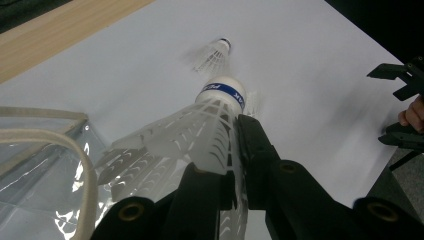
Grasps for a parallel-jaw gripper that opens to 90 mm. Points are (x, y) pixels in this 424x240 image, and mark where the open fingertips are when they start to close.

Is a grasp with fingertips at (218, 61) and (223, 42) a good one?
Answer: Yes

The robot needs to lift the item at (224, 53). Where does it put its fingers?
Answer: [[202, 60], [235, 40]]

